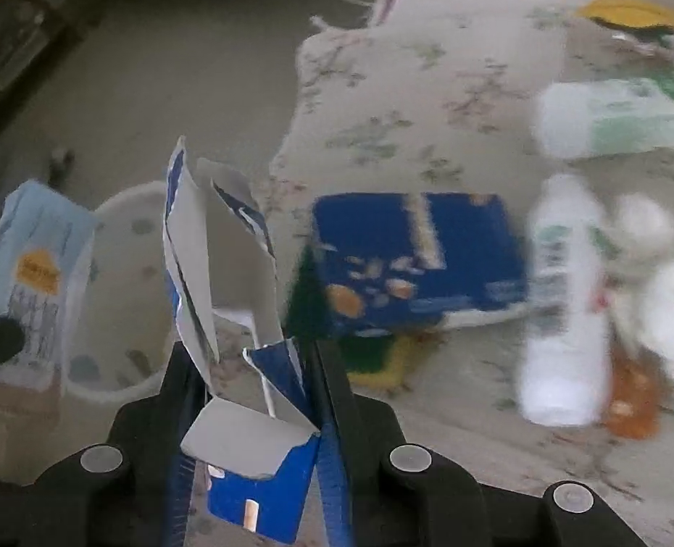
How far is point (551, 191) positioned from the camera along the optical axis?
23.8cm

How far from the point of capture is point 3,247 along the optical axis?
24.0cm

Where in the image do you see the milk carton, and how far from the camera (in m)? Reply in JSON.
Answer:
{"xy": [35, 274], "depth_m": 0.245}

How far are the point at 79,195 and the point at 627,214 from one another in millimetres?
1051

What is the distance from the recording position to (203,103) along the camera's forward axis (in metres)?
0.976

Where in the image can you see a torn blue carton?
(223, 274)

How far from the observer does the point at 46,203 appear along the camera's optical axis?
0.866 ft

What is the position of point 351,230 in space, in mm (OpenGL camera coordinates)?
(6, 19, -227)

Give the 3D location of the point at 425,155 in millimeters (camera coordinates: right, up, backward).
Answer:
(54, 69, -309)

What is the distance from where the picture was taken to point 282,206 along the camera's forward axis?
0.339 metres

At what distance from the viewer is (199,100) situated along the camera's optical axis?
0.981 meters

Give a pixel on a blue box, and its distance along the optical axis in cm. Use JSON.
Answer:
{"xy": [419, 261], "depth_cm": 22.3}

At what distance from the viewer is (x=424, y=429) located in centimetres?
24.1

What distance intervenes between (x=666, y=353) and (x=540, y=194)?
0.376 feet

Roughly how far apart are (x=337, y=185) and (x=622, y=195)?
0.564ft

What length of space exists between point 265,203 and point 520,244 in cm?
17.0

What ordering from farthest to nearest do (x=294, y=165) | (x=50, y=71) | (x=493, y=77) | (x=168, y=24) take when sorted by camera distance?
(x=50, y=71) → (x=168, y=24) → (x=294, y=165) → (x=493, y=77)

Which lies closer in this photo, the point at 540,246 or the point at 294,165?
the point at 540,246

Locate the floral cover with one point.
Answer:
(670,516)

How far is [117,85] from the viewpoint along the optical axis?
1175mm

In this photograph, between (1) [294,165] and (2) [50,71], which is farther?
(2) [50,71]
